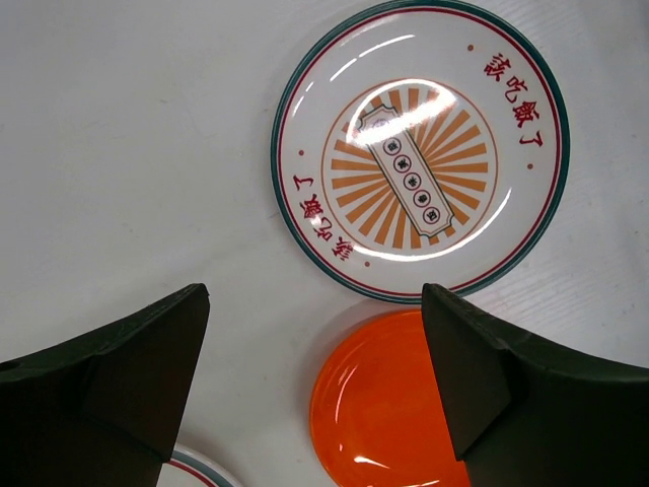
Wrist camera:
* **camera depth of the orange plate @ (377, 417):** 276 mm.
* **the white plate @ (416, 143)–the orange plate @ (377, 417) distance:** 186 mm.
